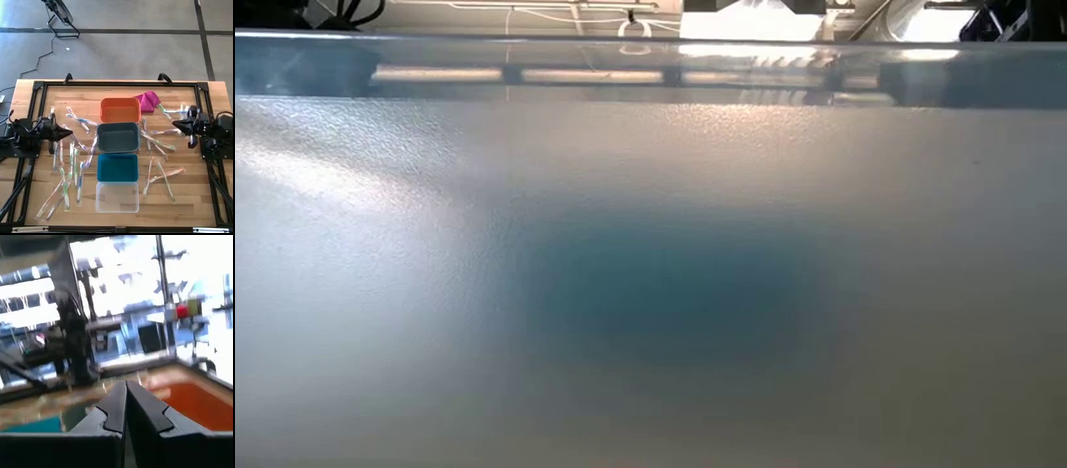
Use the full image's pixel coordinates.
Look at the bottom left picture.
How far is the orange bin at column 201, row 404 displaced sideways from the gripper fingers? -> Right: 17.3 centimetres
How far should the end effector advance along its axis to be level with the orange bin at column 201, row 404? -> About 25.6 centimetres
